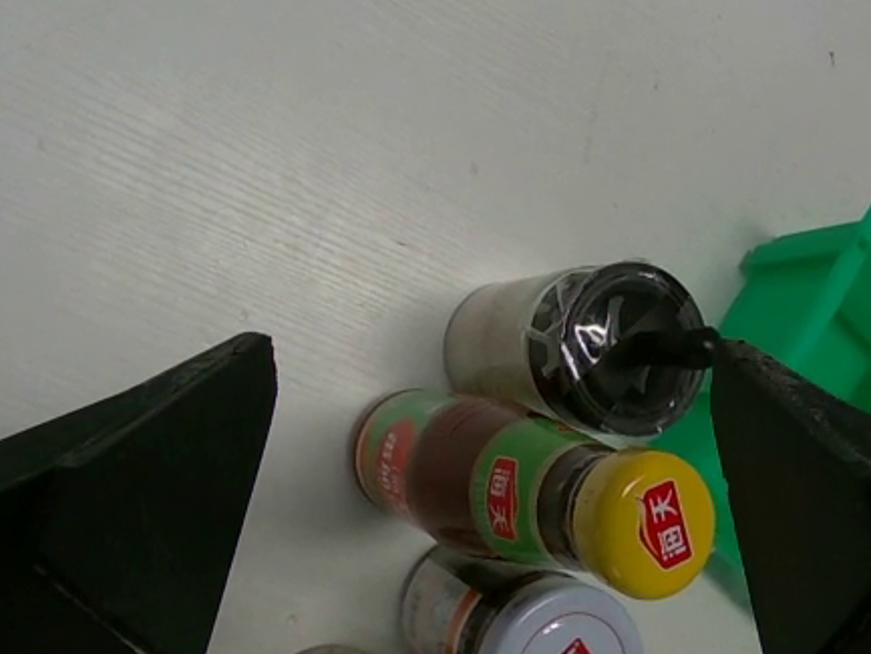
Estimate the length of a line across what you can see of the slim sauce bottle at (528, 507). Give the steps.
Actual span ≈ 3.9 cm
Opposite edges: (514, 561), (551, 421)
Span in the image = √((551 − 514)² + (561 − 421)²) = 145 px
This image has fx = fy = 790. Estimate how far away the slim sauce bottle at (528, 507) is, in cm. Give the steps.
Distance = focal length × actual span / span in the image = 790 × 3.9 / 145 = 21.2 cm
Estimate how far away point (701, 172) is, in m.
0.437
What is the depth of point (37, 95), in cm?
30.1
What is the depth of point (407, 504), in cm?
27.0
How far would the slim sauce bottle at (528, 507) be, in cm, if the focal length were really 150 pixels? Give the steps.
Distance = focal length × actual span / span in the image = 150 × 3.9 / 145 = 4.0 cm
